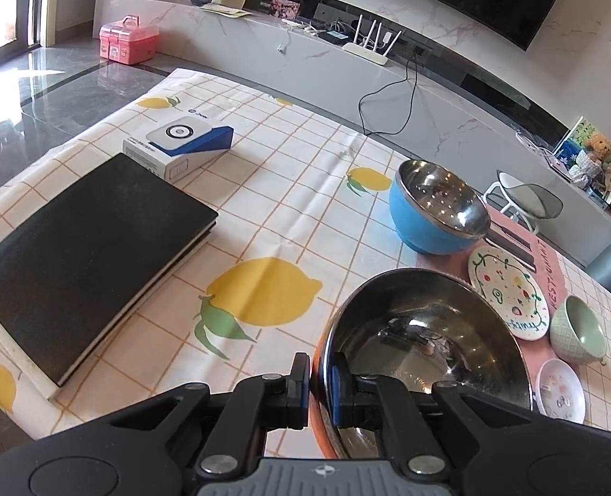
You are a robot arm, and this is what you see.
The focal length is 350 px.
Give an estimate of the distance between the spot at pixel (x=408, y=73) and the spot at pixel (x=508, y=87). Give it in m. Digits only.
0.52
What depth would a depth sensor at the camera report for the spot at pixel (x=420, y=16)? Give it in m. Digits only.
1.31
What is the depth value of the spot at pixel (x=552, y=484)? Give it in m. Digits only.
0.04
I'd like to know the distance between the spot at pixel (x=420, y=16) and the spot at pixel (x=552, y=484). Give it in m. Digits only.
1.76
